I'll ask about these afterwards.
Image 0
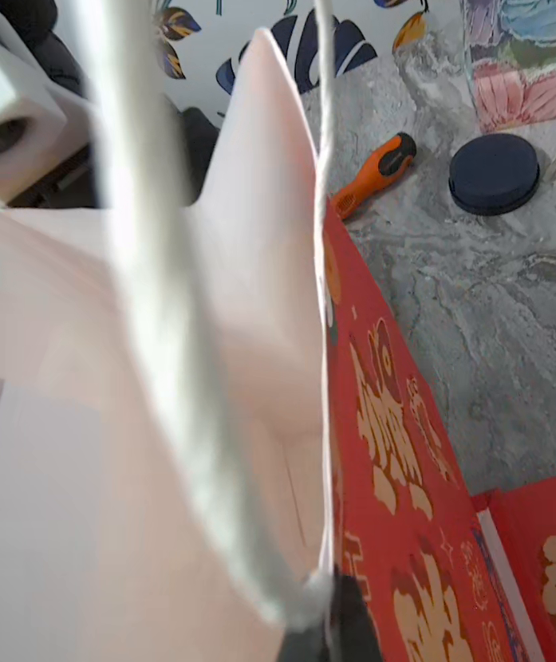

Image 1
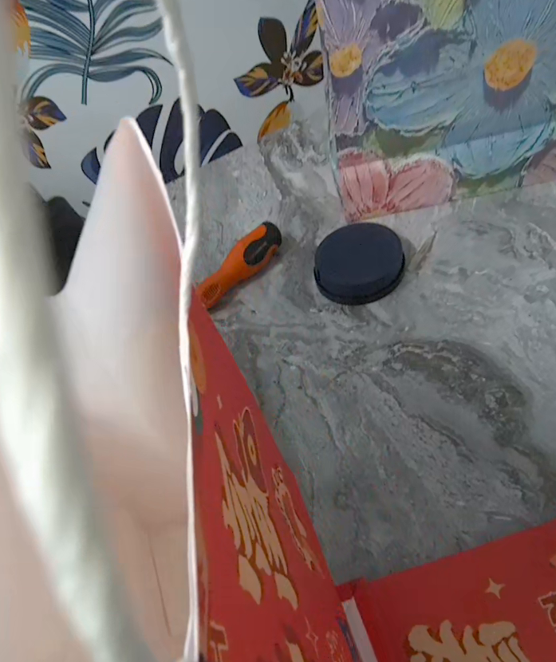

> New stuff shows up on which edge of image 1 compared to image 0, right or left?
right
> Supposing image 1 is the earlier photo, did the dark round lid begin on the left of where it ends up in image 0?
yes
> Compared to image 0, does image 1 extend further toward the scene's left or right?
right
